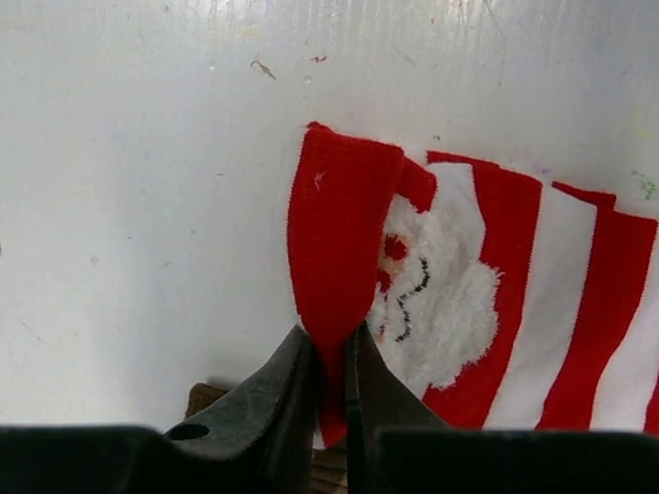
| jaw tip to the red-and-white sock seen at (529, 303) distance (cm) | 6 |
